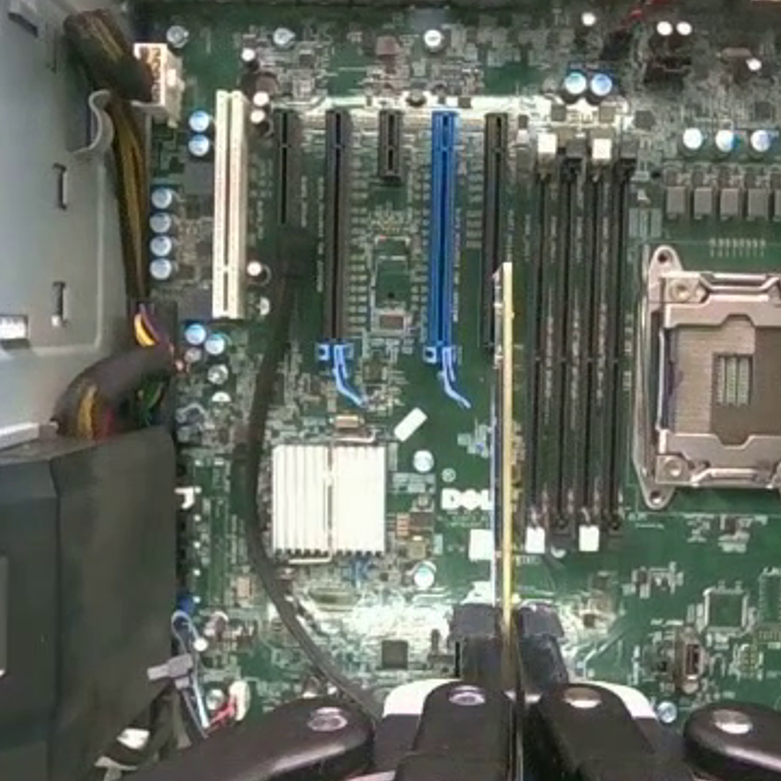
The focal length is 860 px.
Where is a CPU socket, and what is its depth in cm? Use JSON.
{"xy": [732, 415], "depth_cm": 33.4}
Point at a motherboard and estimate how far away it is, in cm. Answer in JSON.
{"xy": [625, 354], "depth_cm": 33.5}
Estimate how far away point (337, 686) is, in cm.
33.5
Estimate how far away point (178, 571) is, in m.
0.342
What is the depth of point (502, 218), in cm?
33.2
